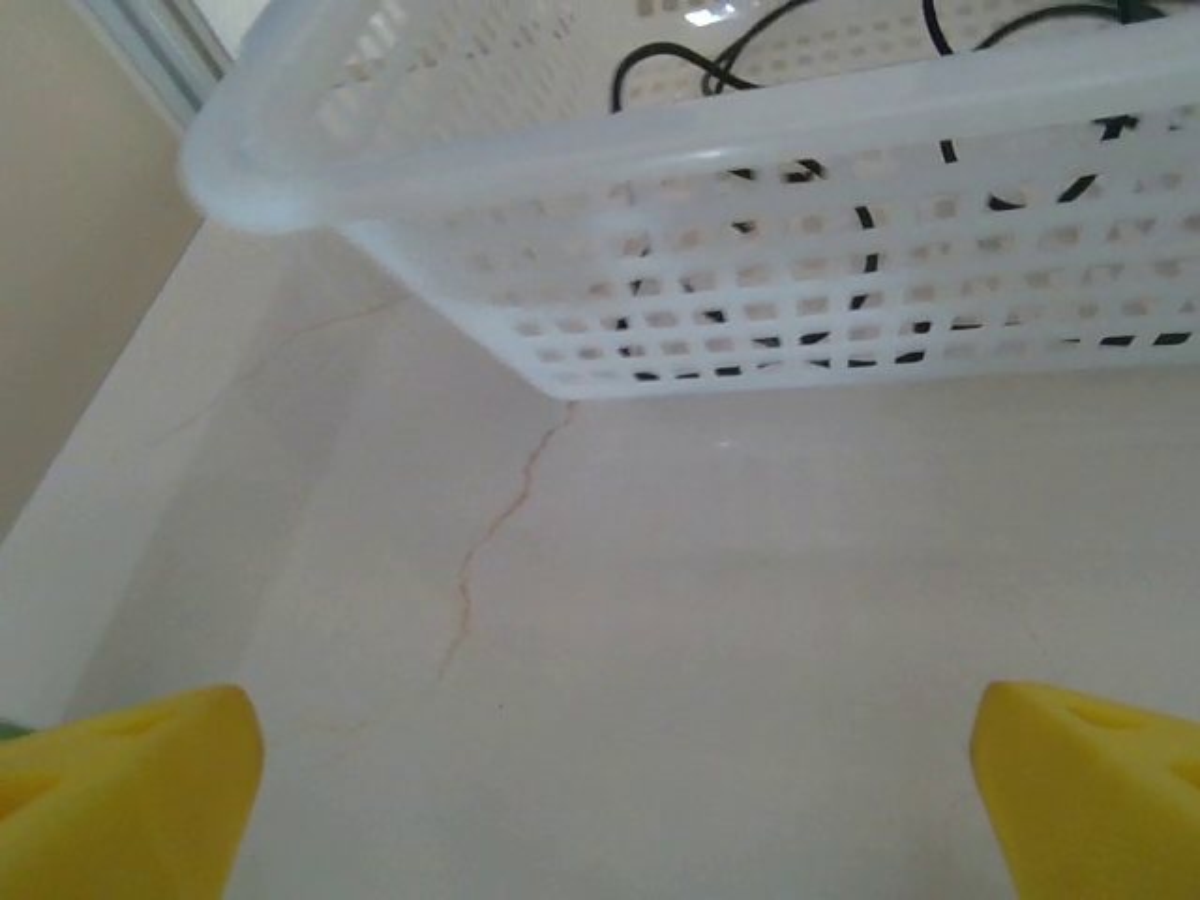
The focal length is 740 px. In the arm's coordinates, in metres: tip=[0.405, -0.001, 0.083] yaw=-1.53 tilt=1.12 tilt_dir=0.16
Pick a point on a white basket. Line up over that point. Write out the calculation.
White basket: at (585, 239)
Going straight down, the gripper lands at: (696, 827)
Error right in the image ≈ -0.001 m
Error up in the image ≈ 0.080 m
Image right, in the arm's axes = (cos(yaw), sin(yaw)) = (cos(-1.53), sin(-1.53)) = (0.041, -0.999)
Image up, in the arm's axes = (-sin(yaw), cos(yaw)) = (0.999, 0.041)
Move = error right × image right + error up × image up = -0.001 × (0.041, -0.999) + 0.080 × (0.999, 0.041) = (0.080, 0.004) m
New position = tip + move = (0.405, -0.001) + (0.080, 0.004) = (0.485, 0.003) m
Distance to move = √(0.080² + 0.004²) = 0.080 m
Lined up to begin with (within 0.02 m)? 0.080 ≥ 0.02, so no
